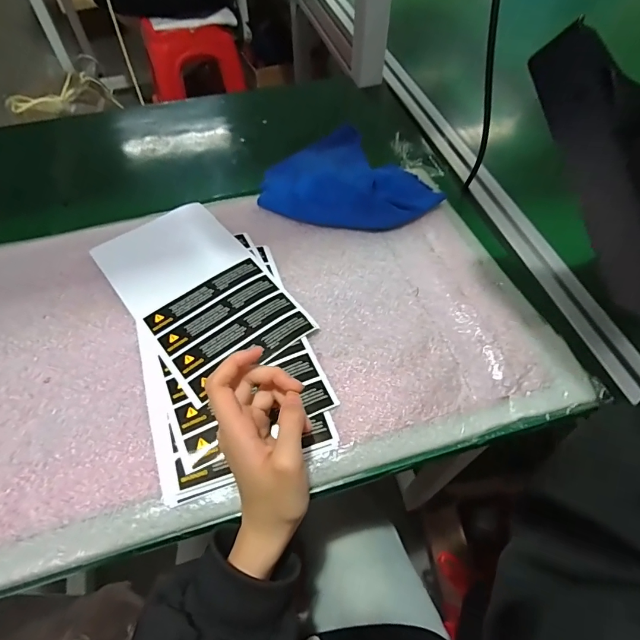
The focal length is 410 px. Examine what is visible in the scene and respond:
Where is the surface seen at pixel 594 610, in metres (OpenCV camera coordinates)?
(0.167, 0.176, 0.251)

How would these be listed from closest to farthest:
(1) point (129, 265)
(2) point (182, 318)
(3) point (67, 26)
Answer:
(2) point (182, 318) → (1) point (129, 265) → (3) point (67, 26)

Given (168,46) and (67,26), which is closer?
(168,46)

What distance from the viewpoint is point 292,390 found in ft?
0.962

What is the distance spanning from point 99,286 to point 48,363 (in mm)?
86

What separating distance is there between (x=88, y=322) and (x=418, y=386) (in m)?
0.313

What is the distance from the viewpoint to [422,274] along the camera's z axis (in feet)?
1.388

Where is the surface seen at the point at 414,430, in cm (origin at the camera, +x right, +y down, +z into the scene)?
(7.7, 9.1, 33.8)

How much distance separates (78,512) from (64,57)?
1.943 meters

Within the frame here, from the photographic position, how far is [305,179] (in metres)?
0.477

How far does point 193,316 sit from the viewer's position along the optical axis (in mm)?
384

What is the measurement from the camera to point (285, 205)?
473 millimetres

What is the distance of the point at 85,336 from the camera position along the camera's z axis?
0.385 meters

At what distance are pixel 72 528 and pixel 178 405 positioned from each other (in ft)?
0.356

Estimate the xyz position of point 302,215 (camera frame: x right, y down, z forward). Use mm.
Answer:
(-20, -118, 468)

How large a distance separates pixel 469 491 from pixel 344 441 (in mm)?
589

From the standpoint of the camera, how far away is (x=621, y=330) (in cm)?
39.0

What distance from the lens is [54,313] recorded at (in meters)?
0.397

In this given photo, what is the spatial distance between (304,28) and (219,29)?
0.494 meters

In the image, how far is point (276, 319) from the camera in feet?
1.257

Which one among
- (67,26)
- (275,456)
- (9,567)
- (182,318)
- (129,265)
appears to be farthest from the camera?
(67,26)

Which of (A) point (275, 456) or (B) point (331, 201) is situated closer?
(A) point (275, 456)
